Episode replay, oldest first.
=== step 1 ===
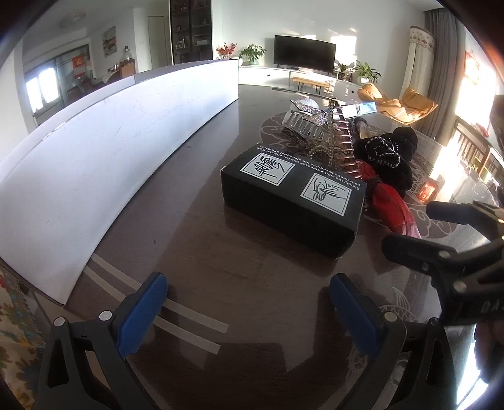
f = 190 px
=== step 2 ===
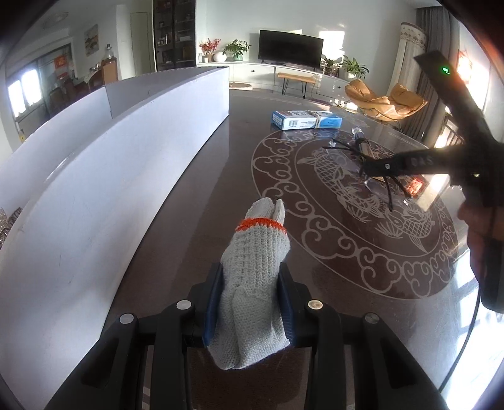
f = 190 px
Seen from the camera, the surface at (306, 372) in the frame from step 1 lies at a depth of 7.3 centimetres.
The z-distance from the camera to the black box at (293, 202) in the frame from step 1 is 11.5 centimetres.
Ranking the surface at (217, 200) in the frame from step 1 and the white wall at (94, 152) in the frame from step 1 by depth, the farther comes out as the surface at (217, 200) in the frame from step 1.
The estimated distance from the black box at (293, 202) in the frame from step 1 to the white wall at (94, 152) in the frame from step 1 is 14.2 centimetres.
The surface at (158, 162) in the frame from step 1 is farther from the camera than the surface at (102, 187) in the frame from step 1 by 6.3 centimetres.
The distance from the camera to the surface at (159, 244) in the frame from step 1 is 12.7 centimetres.
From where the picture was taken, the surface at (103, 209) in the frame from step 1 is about 12.3 centimetres away.
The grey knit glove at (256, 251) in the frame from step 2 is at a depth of 10.8 centimetres.
